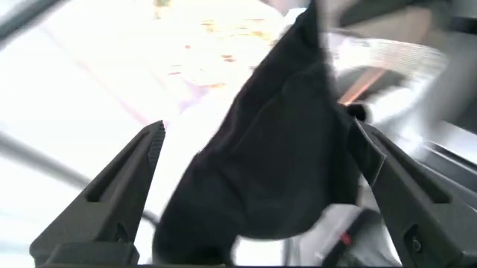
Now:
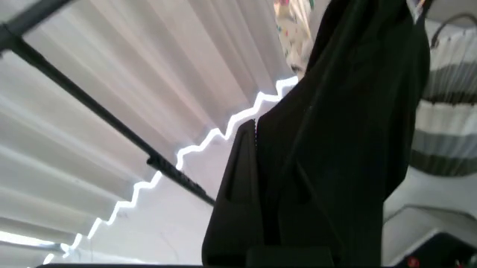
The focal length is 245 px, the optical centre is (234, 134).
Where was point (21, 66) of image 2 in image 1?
out of view
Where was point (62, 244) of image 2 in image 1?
out of view
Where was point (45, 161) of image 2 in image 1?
out of view
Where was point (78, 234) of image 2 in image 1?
out of view
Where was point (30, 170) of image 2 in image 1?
out of view
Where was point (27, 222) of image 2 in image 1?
out of view
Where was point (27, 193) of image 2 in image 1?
out of view
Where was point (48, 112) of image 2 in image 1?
out of view
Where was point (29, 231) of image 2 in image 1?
out of view
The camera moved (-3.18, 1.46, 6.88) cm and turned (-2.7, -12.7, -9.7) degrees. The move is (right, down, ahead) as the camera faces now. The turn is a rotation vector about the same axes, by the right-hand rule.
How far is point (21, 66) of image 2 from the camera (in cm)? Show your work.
In image 1: out of view, so can't triangulate
Estimated depth ≈ 92.3 cm
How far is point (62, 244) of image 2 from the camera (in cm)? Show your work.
In image 1: out of view, so can't triangulate
Estimated depth ≈ 157.0 cm
